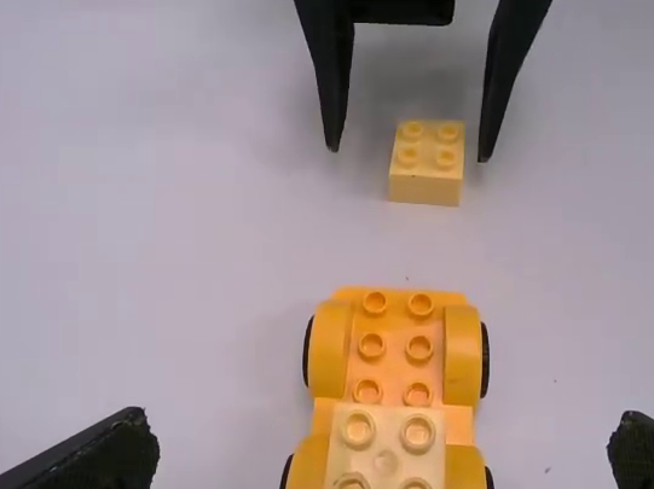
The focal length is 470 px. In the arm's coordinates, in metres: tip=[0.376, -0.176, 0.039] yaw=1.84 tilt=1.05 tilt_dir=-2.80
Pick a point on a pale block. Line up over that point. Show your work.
Pale block: at (383, 485)
Spot straight below the gripper: (396, 470)
Offset right in the picture: about -0.003 m
Offset up in the picture: about -0.004 m
Picture right, in the arm's axes = (cos(yaw), sin(yaw)) = (cos(1.84), sin(1.84)) = (-0.266, 0.964)
Picture up, in the arm's axes = (-sin(yaw), cos(yaw)) = (-0.964, -0.266)
Move = offset right * picture right + offset up * picture up = -0.003 * (-0.266, 0.964) + (-0.004) * (-0.964, -0.266) = (0.005, -0.002) m
Target = tip + move = (0.376, -0.176) + (0.005, -0.002) = (0.381, -0.178) m
Length of the move = sqrt(0.005^2 + (-0.002)^2) = 0.005 m
Lined up already (within 0.02 m)? 0.005 < 0.02, so yes
